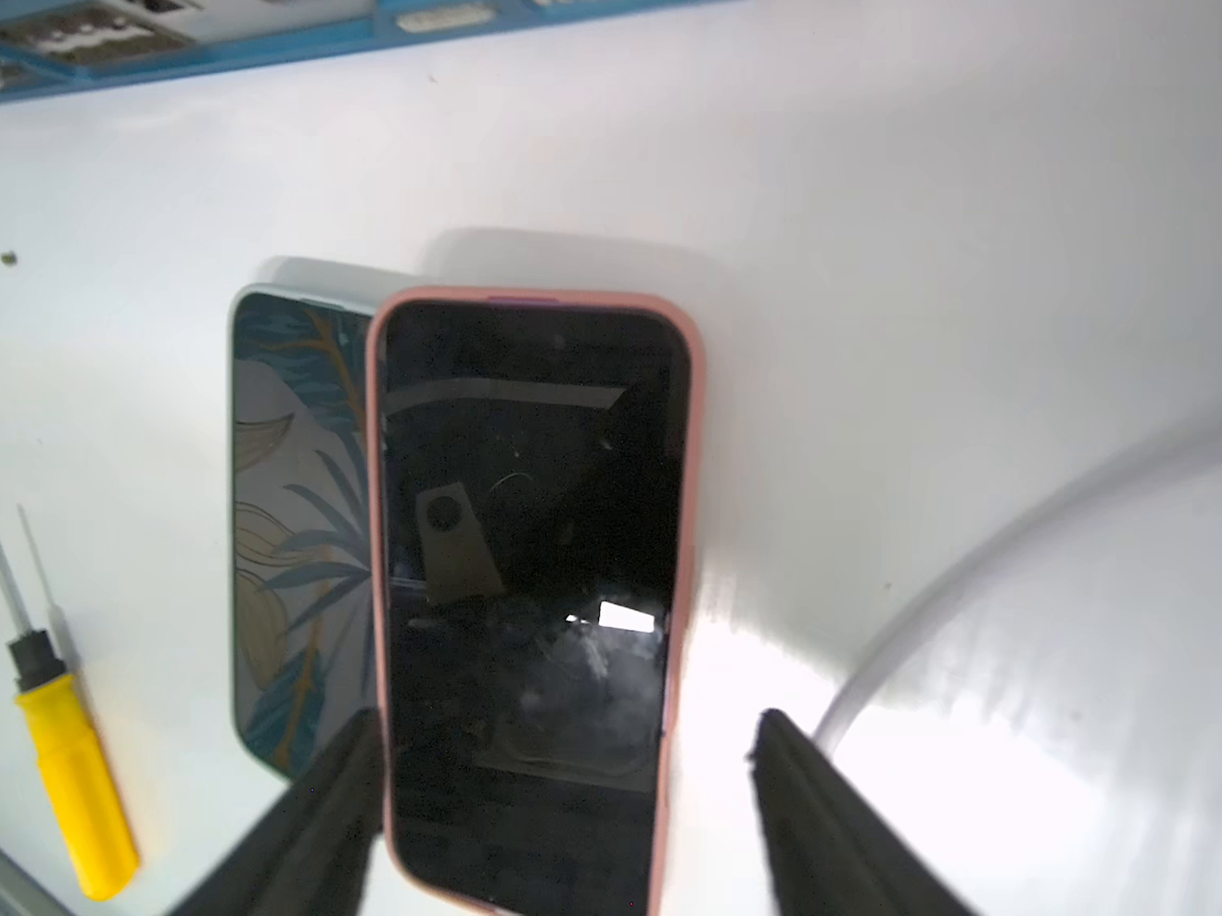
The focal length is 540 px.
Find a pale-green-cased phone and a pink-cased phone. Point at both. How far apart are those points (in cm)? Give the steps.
Pale-green-cased phone: pixel (295, 498), depth ≈ 15.6 cm
Pink-cased phone: pixel (534, 498), depth ≈ 11.8 cm
Difference in the image plane ≈ 7.2 cm
Depth difference = 15.6 - 11.8 = 3.8 cm
Distance = sqrt(difference in the image plane^2 + depth difference^2) = sqrt(7.2^2 + 3.8^2) = 8.1 cm
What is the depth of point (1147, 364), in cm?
8.6
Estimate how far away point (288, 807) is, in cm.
7.1
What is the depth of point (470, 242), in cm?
13.1
